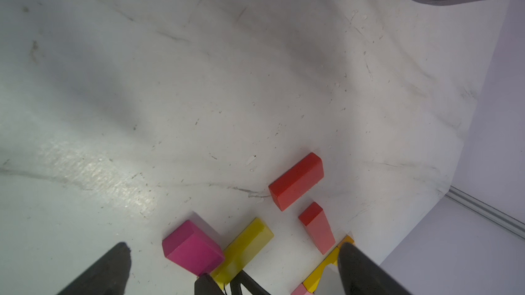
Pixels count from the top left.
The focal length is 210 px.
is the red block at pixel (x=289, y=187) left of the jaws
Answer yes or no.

No

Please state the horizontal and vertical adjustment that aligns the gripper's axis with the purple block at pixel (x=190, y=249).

You'd move 4 centimeters left and 7 centimeters down.

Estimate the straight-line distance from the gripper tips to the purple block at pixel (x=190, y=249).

Approximately 10 centimeters.

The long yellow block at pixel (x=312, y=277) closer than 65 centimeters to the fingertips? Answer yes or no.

Yes

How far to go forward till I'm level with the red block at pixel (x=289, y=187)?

Looks like 10 centimeters.

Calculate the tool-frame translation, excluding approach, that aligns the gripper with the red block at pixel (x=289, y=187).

The gripper should go 5 centimeters right and 5 centimeters down.

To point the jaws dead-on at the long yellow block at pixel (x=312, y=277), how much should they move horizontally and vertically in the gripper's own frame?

You'd move 14 centimeters right and 30 centimeters down.

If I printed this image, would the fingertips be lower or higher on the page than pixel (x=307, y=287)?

The fingertips are higher in the image.

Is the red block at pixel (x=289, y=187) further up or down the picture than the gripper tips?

In the picture, the red block at pixel (x=289, y=187) appears further up.

